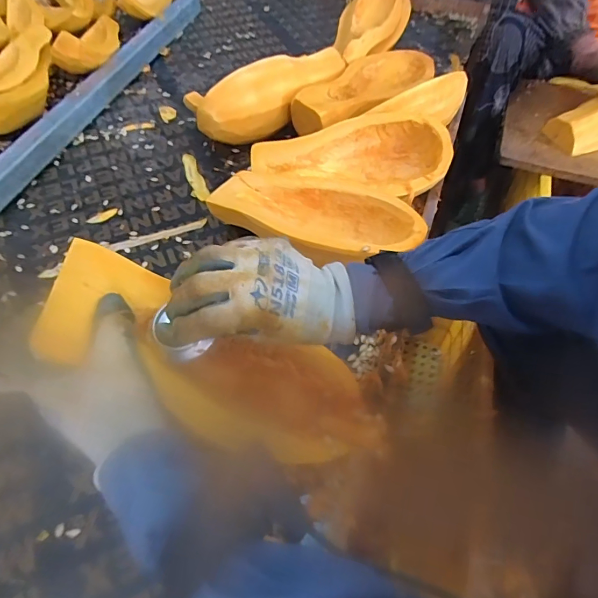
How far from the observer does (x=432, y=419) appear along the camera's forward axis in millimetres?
771

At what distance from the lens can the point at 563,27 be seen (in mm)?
852

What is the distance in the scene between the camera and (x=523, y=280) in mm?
300

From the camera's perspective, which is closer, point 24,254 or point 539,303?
point 539,303

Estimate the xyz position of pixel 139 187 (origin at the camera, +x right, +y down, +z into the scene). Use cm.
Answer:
(-27.4, -19.1, 74.2)

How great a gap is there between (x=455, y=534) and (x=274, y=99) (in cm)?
83.4

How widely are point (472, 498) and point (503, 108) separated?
2.630ft

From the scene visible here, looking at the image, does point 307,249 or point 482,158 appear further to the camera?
point 482,158

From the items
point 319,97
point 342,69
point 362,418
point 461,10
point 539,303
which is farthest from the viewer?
point 461,10

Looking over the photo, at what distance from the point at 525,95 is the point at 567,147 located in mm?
223

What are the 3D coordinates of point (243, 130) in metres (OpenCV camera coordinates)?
(-0.095, -0.294, 0.750)

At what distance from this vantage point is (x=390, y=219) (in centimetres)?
57.9

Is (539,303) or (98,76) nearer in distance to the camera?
(539,303)

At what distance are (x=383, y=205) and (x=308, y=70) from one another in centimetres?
37.0

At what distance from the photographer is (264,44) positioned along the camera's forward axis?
109.7 centimetres

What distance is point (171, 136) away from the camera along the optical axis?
0.840 metres

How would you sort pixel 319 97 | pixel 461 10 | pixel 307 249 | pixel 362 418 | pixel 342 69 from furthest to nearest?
pixel 461 10
pixel 342 69
pixel 319 97
pixel 307 249
pixel 362 418

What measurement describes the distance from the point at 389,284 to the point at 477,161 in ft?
2.616

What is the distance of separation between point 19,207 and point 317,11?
971 mm

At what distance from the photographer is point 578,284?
0.927 feet

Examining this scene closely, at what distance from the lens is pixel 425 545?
66.5cm

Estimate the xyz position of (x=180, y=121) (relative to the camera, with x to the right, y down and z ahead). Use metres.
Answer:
(-0.233, -0.354, 0.863)

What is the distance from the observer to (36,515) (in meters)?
0.414
